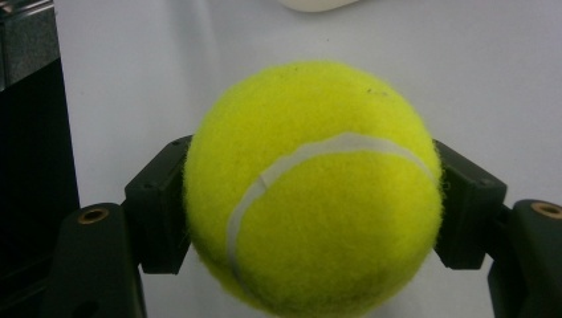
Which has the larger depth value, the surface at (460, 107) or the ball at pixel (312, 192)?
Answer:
The surface at (460, 107)
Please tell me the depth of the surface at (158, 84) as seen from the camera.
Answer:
Approximately 16.7 cm
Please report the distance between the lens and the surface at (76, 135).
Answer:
Approximately 16.9 cm
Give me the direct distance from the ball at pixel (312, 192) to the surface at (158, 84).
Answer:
Approximately 14.3 cm
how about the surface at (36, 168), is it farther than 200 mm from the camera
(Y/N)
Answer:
Y
